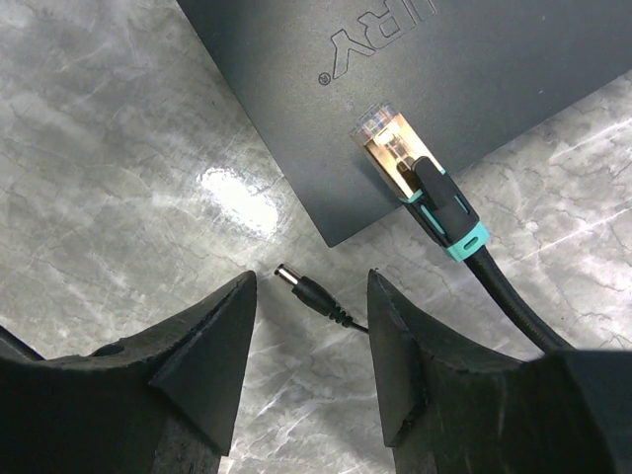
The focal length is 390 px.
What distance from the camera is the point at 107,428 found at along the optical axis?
2.19 inches

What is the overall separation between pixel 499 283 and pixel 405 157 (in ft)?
0.142

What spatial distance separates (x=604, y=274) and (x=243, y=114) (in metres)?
0.147

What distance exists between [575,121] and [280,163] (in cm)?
10.4

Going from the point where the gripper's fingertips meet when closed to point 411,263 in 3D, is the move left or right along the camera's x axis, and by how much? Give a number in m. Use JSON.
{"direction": "right", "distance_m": 0.039}

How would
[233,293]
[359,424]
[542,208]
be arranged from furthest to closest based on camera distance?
[359,424], [542,208], [233,293]

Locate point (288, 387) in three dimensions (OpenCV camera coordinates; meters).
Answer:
(-0.015, 0.064, 0.162)

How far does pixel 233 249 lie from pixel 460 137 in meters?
0.093

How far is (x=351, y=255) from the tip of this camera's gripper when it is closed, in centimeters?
1.9

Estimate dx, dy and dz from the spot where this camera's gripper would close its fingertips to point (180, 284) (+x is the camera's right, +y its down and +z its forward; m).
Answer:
(-0.054, 0.002, 0.010)

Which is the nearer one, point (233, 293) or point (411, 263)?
point (233, 293)

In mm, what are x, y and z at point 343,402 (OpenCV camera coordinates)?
(8, 69, 161)

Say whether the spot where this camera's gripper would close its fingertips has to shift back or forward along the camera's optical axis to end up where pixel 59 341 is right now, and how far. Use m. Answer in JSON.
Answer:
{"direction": "forward", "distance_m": 0.020}

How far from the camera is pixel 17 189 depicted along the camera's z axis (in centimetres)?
15.9

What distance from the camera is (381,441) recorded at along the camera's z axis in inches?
6.37

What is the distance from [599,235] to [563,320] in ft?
0.112

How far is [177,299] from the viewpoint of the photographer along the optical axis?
0.160 m

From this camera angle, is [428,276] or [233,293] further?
[428,276]

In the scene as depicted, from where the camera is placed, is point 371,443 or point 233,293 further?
point 371,443

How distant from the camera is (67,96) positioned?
0.151m

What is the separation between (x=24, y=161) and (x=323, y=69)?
0.130m

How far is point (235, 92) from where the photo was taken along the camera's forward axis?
0.120 metres

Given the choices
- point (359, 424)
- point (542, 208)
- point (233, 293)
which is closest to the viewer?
point (233, 293)

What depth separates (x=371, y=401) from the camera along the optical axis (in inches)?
6.27

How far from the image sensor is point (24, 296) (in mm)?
167

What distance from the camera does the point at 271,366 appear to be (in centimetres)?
16.1

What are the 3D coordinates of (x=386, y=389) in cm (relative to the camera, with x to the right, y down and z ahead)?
(1.6, 3.9, 9.8)
